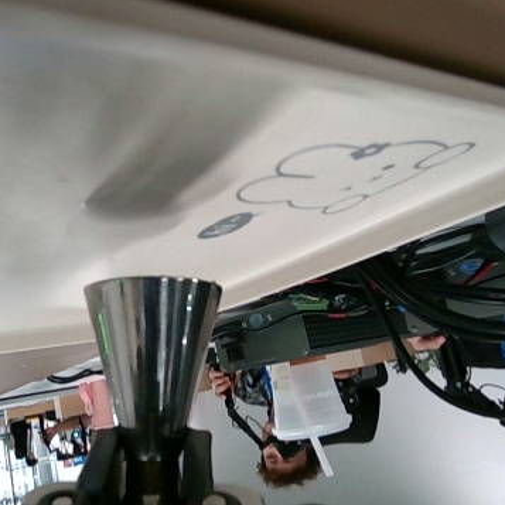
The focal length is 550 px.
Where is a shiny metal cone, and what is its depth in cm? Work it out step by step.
Position in the image: (150, 318)
Edge pixels: (152, 277), (152, 459)
Apparent size = 459 - 277 = 182 px
True size ≈ 4.7 cm
Distance = focal length × true size / apparent size = 550 × 4.7 / 182 = 14.2 cm
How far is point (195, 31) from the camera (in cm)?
7.9
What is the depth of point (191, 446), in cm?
14.8
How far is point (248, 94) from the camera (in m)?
0.11
